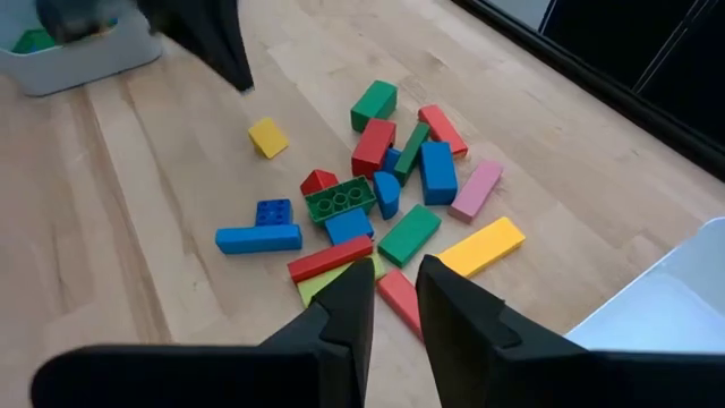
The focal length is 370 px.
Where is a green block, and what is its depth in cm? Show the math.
Position in the image: (419, 224)
Edges: (398, 224), (421, 246)
Span in pixels = sqrt((421 - 398)^2 + (246 - 224)^2) = 32 px
Actual span ≈ 3.0 cm
Depth = focal length * actual span / span in pixels = 370 * 3.0 / 32 = 34.7 cm
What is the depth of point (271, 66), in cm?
50.7
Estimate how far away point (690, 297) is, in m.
0.31
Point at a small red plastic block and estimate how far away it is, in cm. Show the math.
Position in the image: (333, 256)
Edges: (290, 274), (371, 242)
Span in pixels = sqrt((371 - 290)^2 + (274 - 242)^2) = 87 px
Actual span ≈ 7.6 cm
Depth = focal length * actual span / span in pixels = 370 * 7.6 / 87 = 32.3 cm
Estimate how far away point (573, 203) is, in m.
0.37
